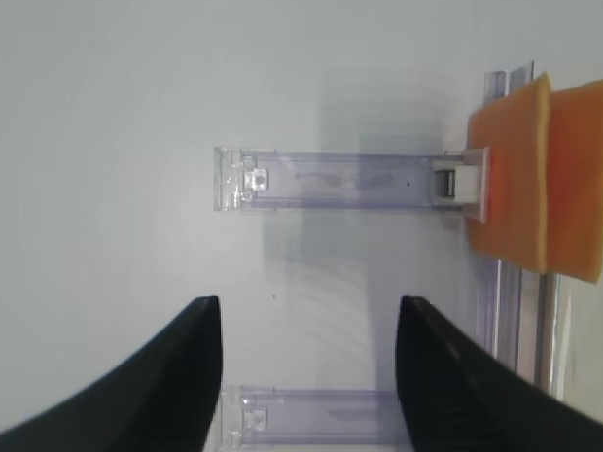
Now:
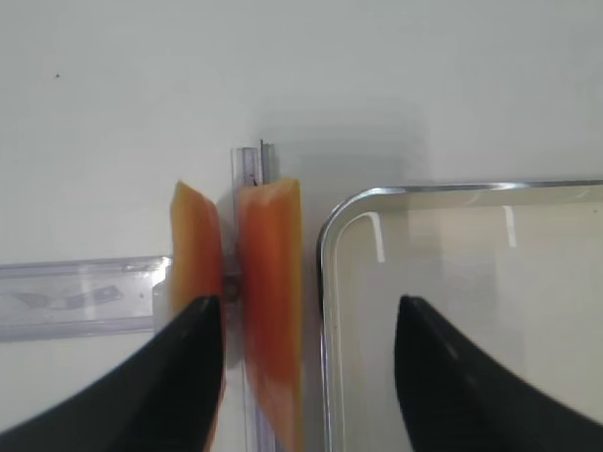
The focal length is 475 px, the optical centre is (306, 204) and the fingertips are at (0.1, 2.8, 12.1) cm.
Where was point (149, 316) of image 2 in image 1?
[413, 200]
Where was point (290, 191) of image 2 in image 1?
out of view
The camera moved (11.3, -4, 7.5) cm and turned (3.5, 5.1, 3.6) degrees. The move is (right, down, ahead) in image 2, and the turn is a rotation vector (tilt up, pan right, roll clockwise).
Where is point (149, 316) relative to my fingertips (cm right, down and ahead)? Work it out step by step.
Match in image 1: (413, 200)
Lens distortion: small
Without the rotation = (413, 200) rotated by (-3.5, -5.1, -3.6) degrees = (370, 224)
Parallax in x = 370 - 149 = 221 px
Pixels from centre = 370 - 306 = 64 px
Depth = (focal length * move right - pixels from centre * move ahead) / parallax = (475 * 11.3 - 64 * 7.5) / 221 = (5367.5 - 480) / 221 = 4887.5 / 221 = 22.1 cm
Right of the camera = (x - centre x) * depth / focal length = (149 - 306) * 22.1 / 475 = -7.3 cm
Down from the camera = (y - centre y) * depth / focal length = (316 - 204) * 22.1 / 475 = 5.2 cm
Offset = (right, down, depth) - fingertips = (-7.3, 5.2, 22.1) - (0.1, 2.8, 12.1) = (-7.4, 2.4, 10.0) cm
Between the fingers? no
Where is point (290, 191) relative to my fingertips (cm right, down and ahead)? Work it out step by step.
Match in image 1: out of view, so can't triangulate
Depth: about 14.1 cm
Right of the camera = (x - centre x) * depth / focal length = (290 - 306) * 14.1 / 475 = -0.5 cm
Down from the camera = (y - centre y) * depth / focal length = (191 - 204) * 14.1 / 475 = -0.4 cm
Offset = (right, down, depth) - fingertips = (-0.5, -0.4, 14.1) - (0.1, 2.8, 12.1) = (-0.6, -3.2, 2.0) cm
Between the fingers? no
